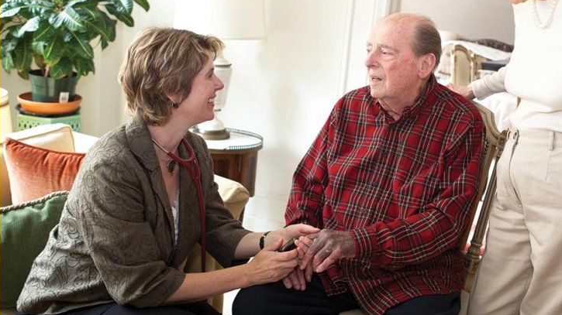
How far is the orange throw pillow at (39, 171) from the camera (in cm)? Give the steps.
Opposite edges: (4, 153), (85, 154)
Real size: about 24.4 cm
Size in pixels = sqrt((85 - 4)^2 + (154 - 153)^2) = 81 px
Focal length: about 610 px
Distance from the camera = focal length * real size / size in pixels = 610 * 24.4 / 81 = 183.8 cm
